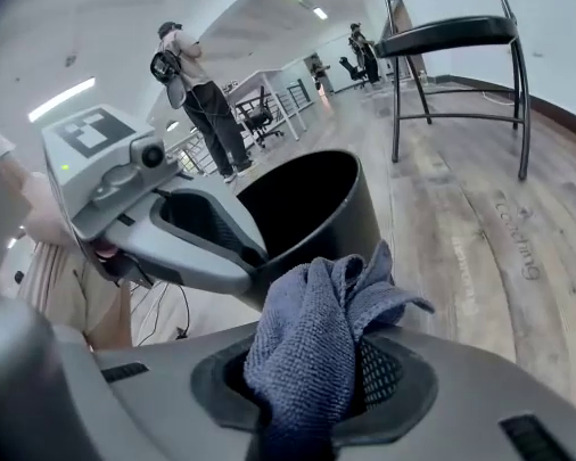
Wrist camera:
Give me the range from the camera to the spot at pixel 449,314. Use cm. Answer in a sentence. The camera sees the spot at pixel 449,314 at a depth of 19.0cm.
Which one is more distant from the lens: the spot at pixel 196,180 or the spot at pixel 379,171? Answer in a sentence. Between the spot at pixel 196,180 and the spot at pixel 379,171, the more distant from the lens is the spot at pixel 379,171.
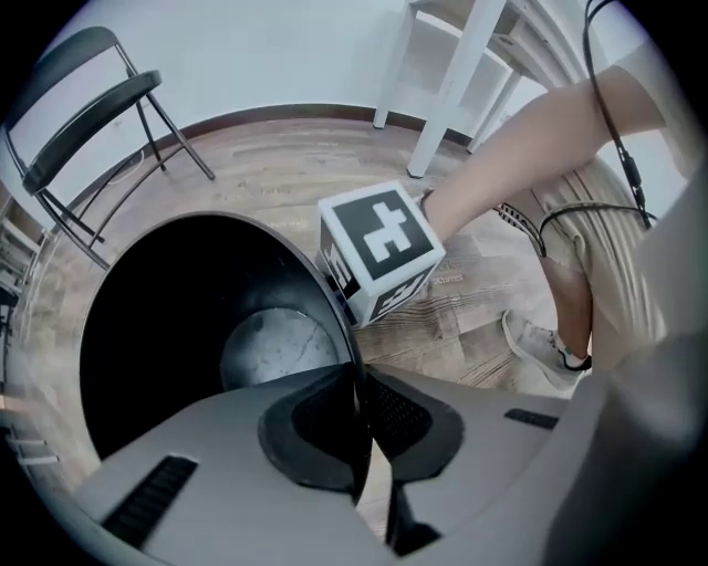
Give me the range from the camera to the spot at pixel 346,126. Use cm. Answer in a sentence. The camera sees the spot at pixel 346,126 at a depth of 71.1cm.
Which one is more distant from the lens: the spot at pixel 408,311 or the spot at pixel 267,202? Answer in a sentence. Between the spot at pixel 408,311 and the spot at pixel 267,202, the more distant from the lens is the spot at pixel 267,202.
